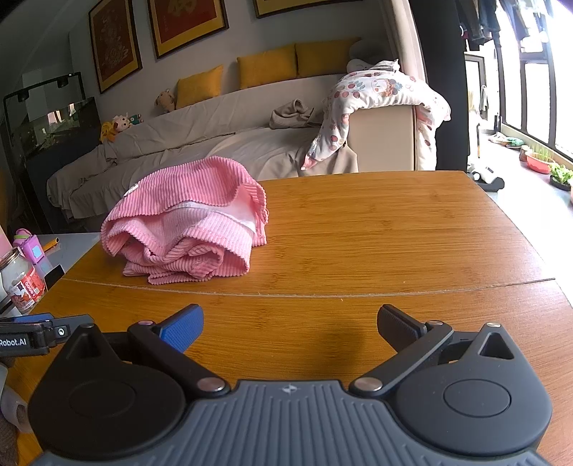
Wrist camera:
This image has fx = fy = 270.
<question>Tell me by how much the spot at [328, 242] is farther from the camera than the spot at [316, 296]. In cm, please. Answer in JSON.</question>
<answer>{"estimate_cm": 5.8}</answer>
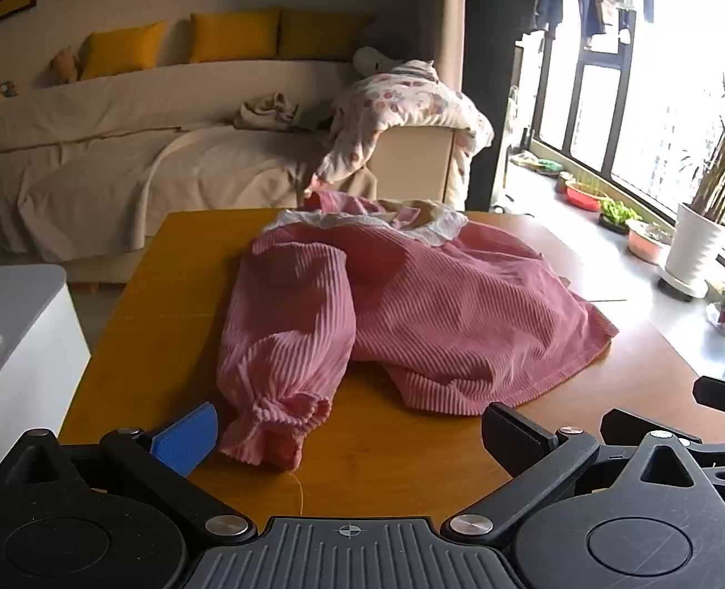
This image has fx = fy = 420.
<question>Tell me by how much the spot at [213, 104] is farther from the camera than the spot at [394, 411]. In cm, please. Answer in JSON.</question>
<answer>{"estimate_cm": 118.1}</answer>
